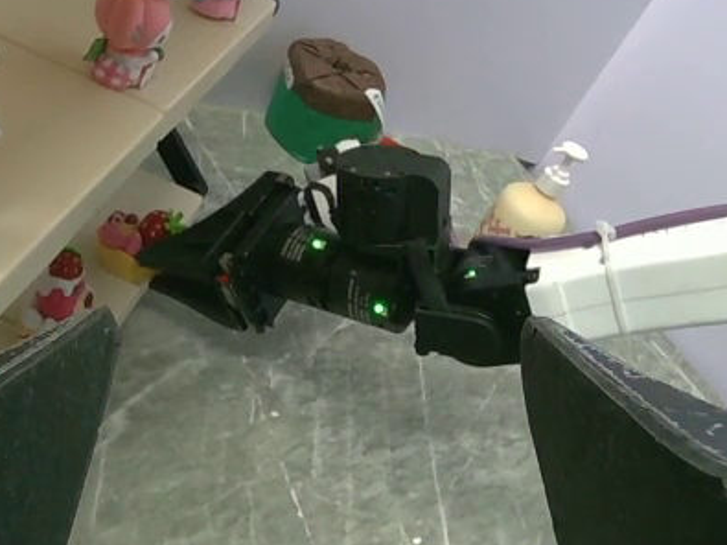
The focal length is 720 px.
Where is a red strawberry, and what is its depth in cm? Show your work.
Location: (159, 223)
Opposite edges: (139, 234), (181, 214)
Span in the image = sqrt((181 - 139)^2 + (234 - 214)^2) = 47 px
True span: about 3.5 cm
Depth = focal length * true span / span in the image = 720 * 3.5 / 47 = 53.6 cm
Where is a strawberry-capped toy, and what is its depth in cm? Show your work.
Location: (135, 17)
Opposite edges: (97, 22), (168, 35)
Span in the image = sqrt((168 - 97)^2 + (35 - 22)^2) = 72 px
True span: about 3.5 cm
Depth = focal length * true span / span in the image = 720 * 3.5 / 72 = 35.0 cm
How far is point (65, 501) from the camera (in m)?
0.124
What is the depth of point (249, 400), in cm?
57.0
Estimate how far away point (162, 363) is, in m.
0.561
